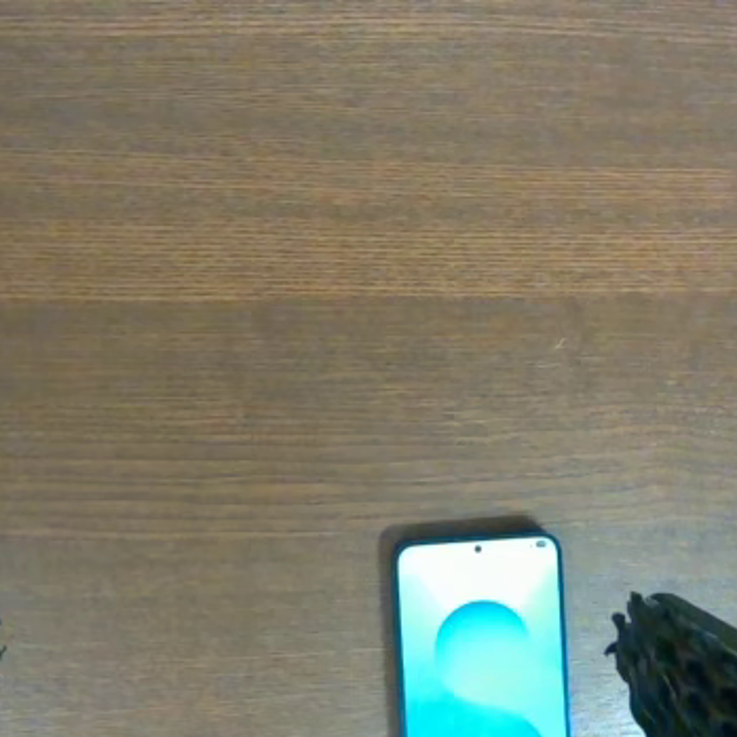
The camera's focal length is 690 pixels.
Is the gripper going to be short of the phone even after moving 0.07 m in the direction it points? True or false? true
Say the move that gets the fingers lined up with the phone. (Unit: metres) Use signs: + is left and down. (-0.071, 0.162)
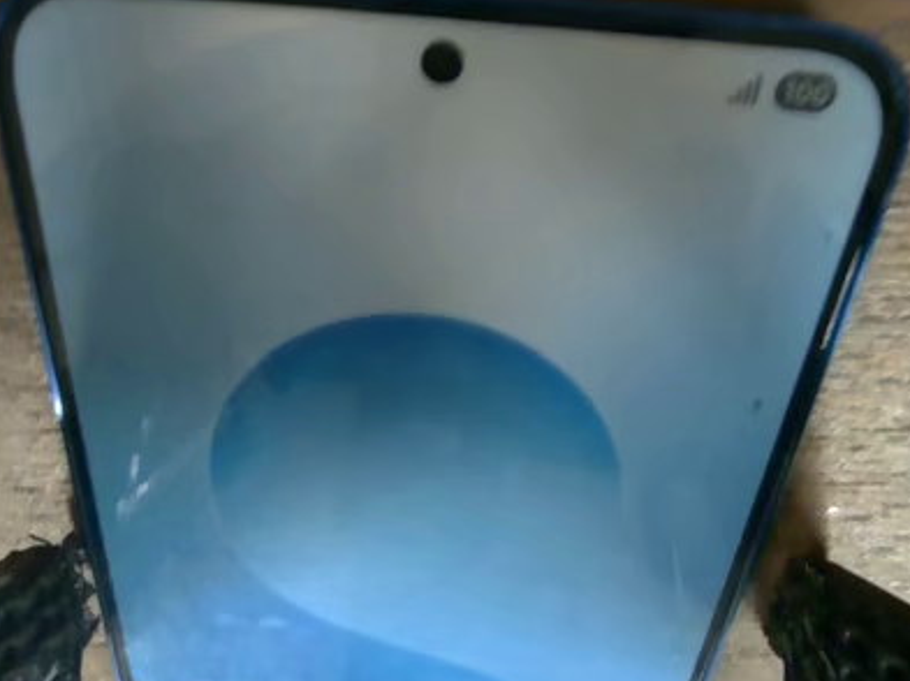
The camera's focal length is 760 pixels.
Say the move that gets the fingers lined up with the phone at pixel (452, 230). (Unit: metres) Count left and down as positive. (-0.002, -0.052)
